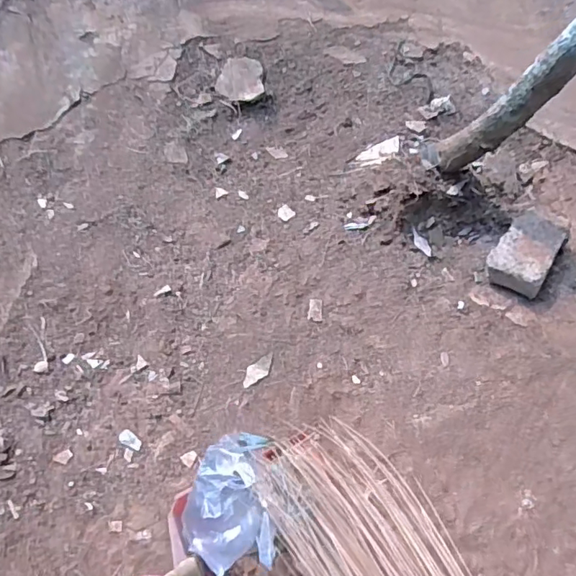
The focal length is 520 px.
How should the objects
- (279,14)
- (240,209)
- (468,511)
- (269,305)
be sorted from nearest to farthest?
(468,511), (269,305), (240,209), (279,14)

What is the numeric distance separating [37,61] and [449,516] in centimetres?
146.5

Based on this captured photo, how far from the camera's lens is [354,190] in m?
1.286

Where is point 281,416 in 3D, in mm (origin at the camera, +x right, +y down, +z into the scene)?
(-12, 255, 1032)

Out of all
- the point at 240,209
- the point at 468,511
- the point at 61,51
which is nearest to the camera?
the point at 468,511

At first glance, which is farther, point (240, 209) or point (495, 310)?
point (240, 209)

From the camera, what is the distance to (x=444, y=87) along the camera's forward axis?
146.4 cm

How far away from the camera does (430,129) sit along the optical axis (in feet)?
4.539

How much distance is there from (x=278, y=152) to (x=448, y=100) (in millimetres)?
480

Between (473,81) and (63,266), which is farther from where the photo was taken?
(473,81)

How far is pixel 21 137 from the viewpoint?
128.3cm

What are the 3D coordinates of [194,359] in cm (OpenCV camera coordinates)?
(-19.1, 14.7, 106.8)

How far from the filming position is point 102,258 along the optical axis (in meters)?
1.162

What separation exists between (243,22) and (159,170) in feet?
1.920

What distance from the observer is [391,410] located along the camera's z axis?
1.031 metres

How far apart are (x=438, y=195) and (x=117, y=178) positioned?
768 mm

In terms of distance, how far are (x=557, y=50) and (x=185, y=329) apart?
85.2 centimetres

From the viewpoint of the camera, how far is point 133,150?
129.9cm

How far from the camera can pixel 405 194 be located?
1173mm

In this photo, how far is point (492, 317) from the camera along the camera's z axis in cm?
112.0

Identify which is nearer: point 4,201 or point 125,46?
point 4,201

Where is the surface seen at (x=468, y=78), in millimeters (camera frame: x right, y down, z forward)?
(519, -601, 1496)

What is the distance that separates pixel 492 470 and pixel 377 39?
1.233 meters
